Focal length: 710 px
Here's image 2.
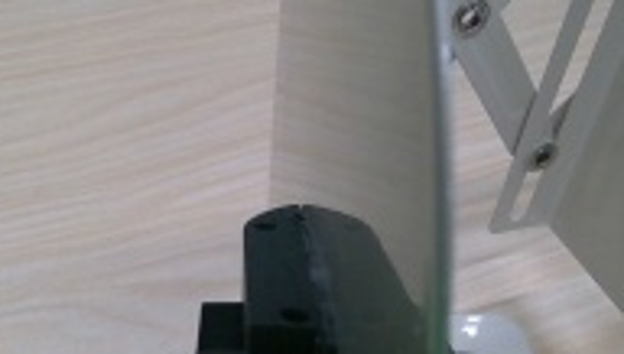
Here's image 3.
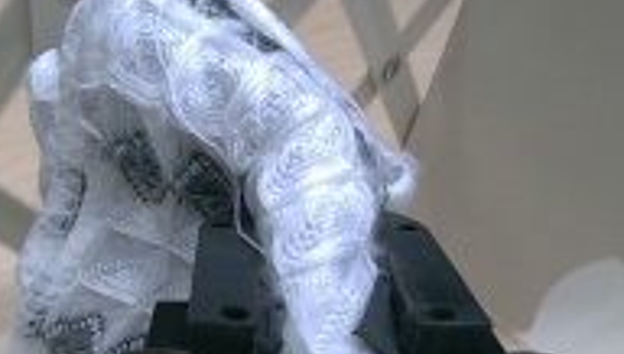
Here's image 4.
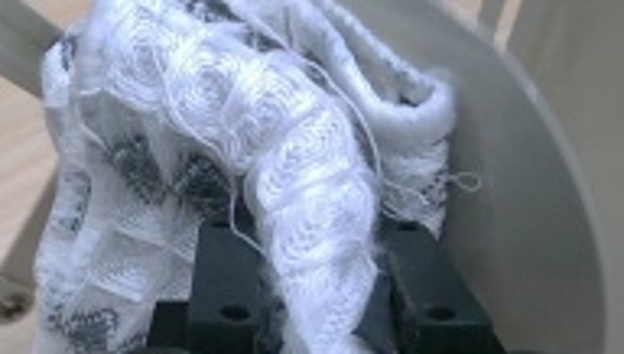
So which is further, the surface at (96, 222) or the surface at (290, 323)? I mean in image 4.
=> surface at (96, 222)
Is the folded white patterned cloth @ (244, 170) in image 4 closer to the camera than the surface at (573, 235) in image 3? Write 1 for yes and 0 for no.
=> 1
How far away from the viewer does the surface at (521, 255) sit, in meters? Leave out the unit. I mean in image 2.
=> 0.267
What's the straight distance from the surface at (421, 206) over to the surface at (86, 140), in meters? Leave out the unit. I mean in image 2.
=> 0.259
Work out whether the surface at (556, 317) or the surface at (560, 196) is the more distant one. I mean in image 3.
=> surface at (556, 317)
